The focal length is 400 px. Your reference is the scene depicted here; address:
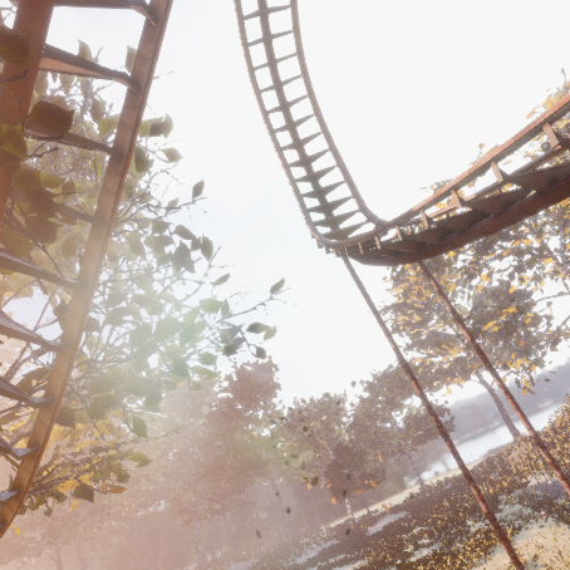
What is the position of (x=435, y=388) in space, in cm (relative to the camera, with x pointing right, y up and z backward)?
(2236, -1601, -6138)

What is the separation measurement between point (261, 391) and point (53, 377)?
186 ft

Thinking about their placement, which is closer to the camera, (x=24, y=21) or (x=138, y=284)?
(x=24, y=21)

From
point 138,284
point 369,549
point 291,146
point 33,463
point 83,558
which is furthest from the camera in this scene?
point 83,558

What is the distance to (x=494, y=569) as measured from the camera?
1752 cm

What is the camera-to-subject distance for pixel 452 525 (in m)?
26.6

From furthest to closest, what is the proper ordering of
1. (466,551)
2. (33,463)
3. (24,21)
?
(466,551) > (33,463) > (24,21)

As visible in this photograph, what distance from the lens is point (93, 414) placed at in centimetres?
751

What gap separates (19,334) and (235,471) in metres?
60.6

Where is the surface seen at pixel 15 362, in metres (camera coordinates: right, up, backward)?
(-4.45, -1.29, -6.16)

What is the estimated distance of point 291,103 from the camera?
1821cm

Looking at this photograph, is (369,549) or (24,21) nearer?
(24,21)

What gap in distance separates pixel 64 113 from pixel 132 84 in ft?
4.18

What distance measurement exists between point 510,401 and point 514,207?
5284 mm

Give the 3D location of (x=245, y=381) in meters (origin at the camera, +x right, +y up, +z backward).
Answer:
(-6.11, -14.73, -58.98)

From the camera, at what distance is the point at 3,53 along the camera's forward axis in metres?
3.82

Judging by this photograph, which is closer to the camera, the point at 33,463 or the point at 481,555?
the point at 33,463

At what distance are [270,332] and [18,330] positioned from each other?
8.87 meters

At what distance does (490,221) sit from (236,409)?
186 ft

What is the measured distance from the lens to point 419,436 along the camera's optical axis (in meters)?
59.7

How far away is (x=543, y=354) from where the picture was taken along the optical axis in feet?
138

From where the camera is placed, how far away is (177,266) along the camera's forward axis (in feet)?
28.2

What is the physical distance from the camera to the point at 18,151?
181 inches
